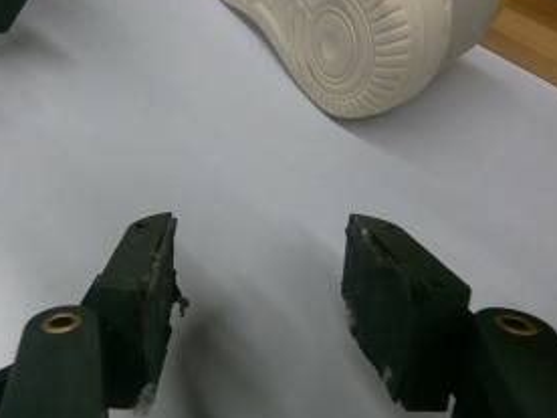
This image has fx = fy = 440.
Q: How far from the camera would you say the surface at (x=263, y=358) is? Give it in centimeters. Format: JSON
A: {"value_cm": 11.4}
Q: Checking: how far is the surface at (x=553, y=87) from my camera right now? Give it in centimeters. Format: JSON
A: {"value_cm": 20.5}
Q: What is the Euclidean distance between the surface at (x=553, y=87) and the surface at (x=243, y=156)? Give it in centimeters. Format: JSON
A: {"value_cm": 14.3}
